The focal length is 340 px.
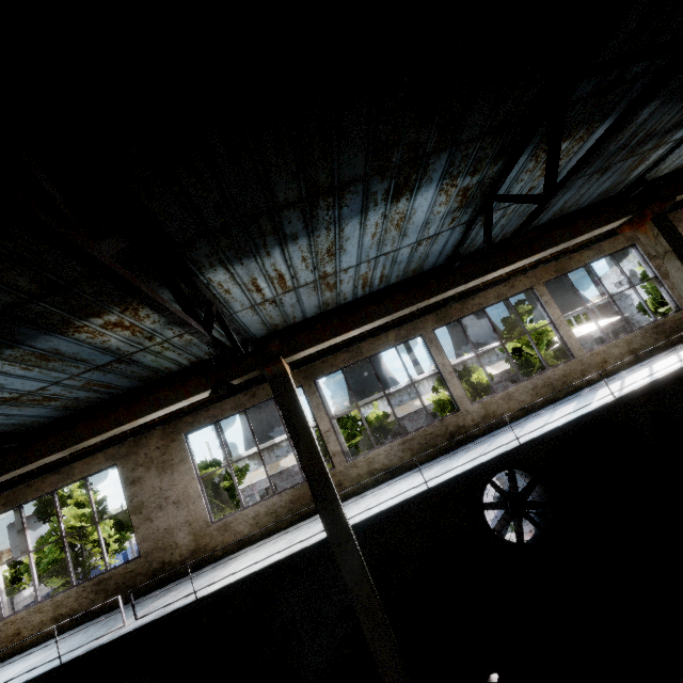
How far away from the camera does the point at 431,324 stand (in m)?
10.9

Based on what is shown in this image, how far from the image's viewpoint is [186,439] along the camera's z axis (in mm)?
10047

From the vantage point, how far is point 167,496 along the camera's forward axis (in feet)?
31.5

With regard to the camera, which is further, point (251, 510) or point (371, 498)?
point (251, 510)

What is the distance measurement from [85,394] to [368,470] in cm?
808

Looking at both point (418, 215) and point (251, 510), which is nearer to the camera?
point (418, 215)

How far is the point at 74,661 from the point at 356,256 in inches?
397

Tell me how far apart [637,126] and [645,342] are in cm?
634

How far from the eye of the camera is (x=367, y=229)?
7.46 meters

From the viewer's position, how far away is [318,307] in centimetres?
1048

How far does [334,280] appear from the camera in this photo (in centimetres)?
912

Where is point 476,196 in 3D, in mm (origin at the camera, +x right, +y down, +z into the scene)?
(3206, -3434, 8109)

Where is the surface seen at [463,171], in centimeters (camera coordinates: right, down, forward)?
(247, -344, 689)

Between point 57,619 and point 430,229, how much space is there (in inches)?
549

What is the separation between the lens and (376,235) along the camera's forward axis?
783 centimetres

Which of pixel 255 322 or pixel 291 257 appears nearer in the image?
pixel 291 257

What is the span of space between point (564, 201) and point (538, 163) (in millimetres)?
3776

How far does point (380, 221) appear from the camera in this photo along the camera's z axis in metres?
7.35

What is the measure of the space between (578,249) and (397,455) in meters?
9.18

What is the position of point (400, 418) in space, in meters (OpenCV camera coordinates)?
(5.41, 7.07, 31.19)

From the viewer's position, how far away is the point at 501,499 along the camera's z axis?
33.0 feet

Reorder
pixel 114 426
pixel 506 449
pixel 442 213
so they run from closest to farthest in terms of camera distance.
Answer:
pixel 114 426, pixel 506 449, pixel 442 213

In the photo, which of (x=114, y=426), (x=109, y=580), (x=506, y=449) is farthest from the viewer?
(x=109, y=580)
